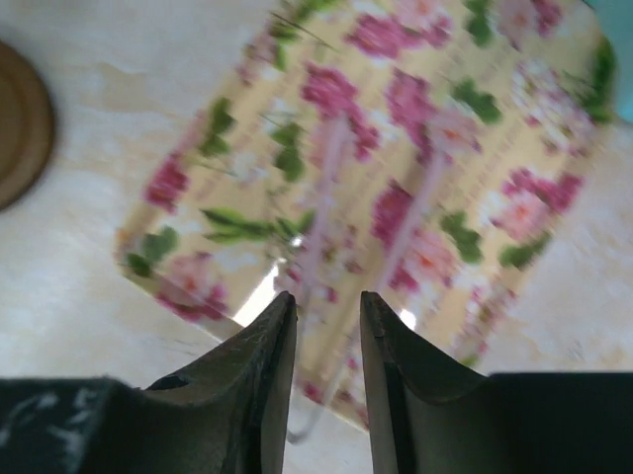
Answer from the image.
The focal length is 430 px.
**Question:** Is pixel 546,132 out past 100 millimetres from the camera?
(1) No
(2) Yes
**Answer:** (2) Yes

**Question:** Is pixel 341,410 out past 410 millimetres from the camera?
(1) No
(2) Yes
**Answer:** (1) No

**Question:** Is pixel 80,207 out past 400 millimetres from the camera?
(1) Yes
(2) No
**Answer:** (2) No

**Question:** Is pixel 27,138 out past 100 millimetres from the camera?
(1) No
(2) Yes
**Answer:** (2) Yes

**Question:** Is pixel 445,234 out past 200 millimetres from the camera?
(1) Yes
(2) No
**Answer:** (1) Yes

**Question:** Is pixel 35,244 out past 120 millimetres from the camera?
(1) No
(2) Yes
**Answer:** (2) Yes

